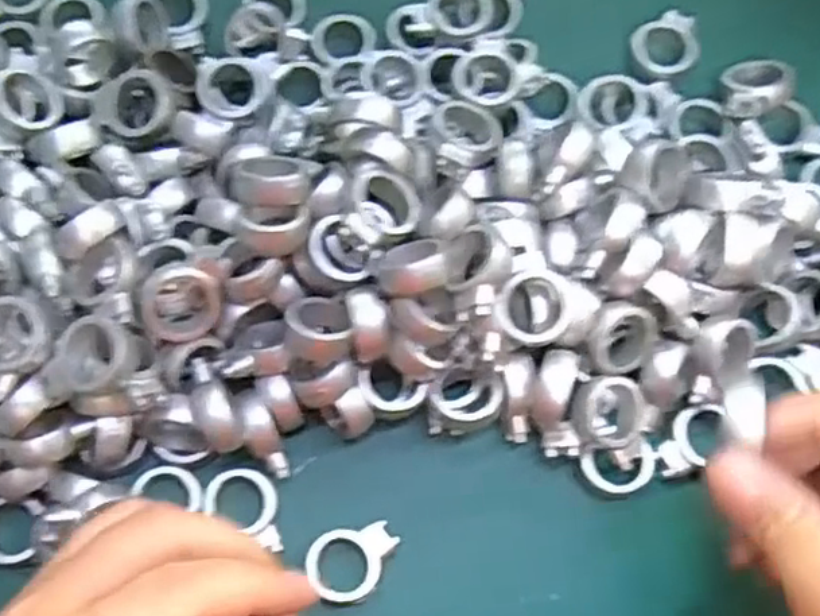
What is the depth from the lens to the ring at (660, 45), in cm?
36.5
